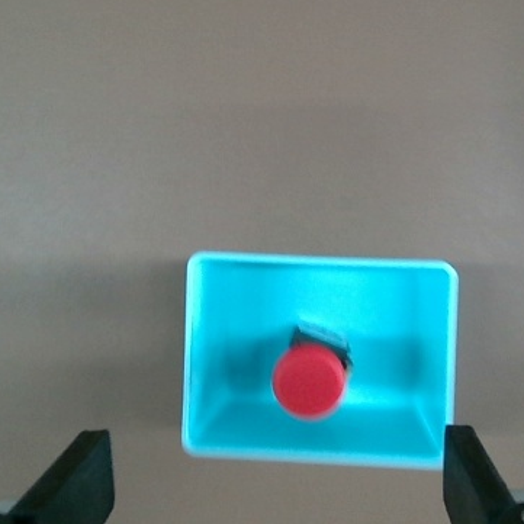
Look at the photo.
- Compared with the cyan box seen at [391, 308], which side is the red button seen at [309, 375] on in the image, left or right?
= left
- is a 5 cm opening between the fingers too small for the red button seen at [309, 375]?
= no
